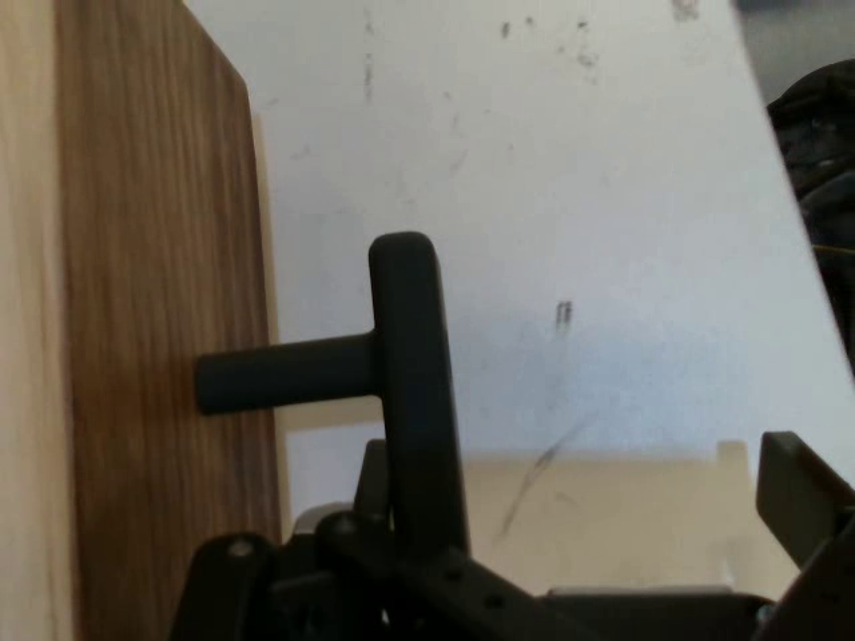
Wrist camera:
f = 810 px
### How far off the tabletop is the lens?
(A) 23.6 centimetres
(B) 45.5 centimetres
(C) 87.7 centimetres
A

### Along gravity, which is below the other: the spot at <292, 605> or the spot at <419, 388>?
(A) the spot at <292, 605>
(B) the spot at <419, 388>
B

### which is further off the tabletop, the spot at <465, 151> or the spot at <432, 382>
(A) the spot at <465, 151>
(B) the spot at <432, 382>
B

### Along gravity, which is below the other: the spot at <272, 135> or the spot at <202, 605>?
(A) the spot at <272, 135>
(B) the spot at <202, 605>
A

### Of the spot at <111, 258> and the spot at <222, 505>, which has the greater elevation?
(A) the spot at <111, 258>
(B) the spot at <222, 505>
A

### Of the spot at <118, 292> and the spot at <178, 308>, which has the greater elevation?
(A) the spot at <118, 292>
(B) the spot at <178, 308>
A

